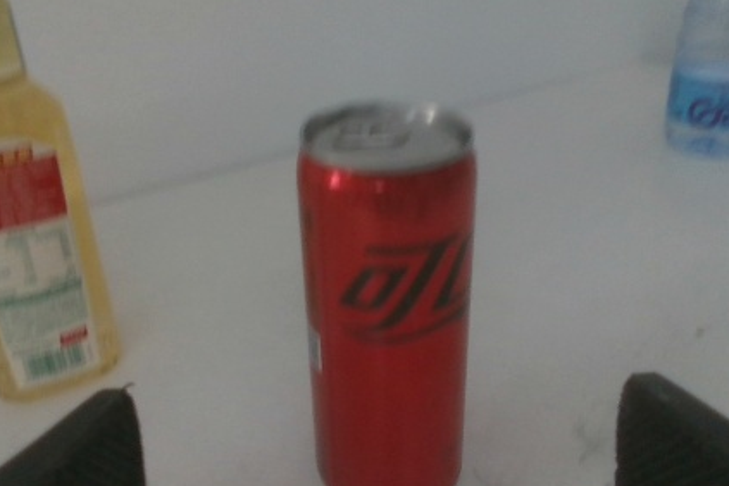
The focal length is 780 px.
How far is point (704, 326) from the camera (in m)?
0.388
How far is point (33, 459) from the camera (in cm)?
9.4
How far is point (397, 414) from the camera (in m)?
0.263
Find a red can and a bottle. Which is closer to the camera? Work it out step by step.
Red can: pixel (383, 273), depth ≈ 23.1 cm
Bottle: pixel (724, 42), depth ≈ 52.0 cm
Comparison: 23.1 < 52.0
Closer: red can
